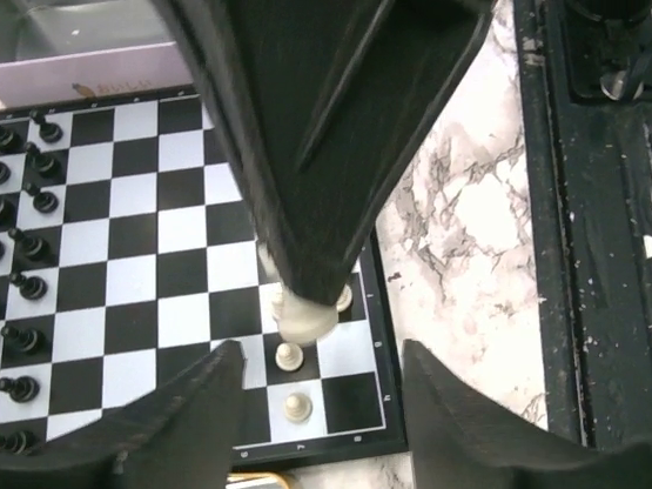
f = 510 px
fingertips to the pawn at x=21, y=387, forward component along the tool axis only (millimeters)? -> 62 millimeters.
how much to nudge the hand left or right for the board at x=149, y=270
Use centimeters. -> Left 11.6 centimeters.
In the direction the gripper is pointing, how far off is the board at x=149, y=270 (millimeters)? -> 134 millimeters.
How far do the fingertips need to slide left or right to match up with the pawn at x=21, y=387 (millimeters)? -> Left 178 millimeters.
